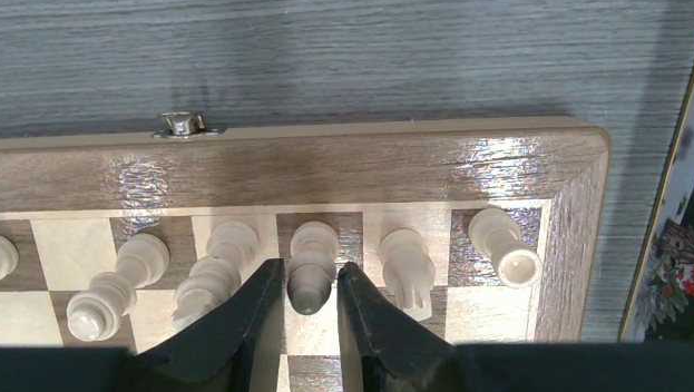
[request] Depth to the surface at (0, 45), please. Give it in m. Roughly is fine. Format: JSON
[reply] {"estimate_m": 0.17}
[request] Which is closer to the camera if you compare the surface at (125, 196) and the surface at (605, 216)? Format: JSON
[reply] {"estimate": "surface at (125, 196)"}
[request] Please report the distance between the lens and the surface at (471, 182). Give it in m. Roughly is fine. Format: JSON
[reply] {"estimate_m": 0.17}
[request] Between the surface at (75, 74) and the surface at (84, 317), what's closest to the camera? Format: JSON
[reply] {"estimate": "surface at (84, 317)"}
[request] Compute the depth of the surface at (553, 291) in camera coordinates. Give it in m. Roughly is fine. Format: JSON
[reply] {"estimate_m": 0.18}
[request] What's the spatial distance between the surface at (75, 74) and the surface at (84, 317) in m? Roughly is fine. Format: JSON
[reply] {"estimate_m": 0.10}
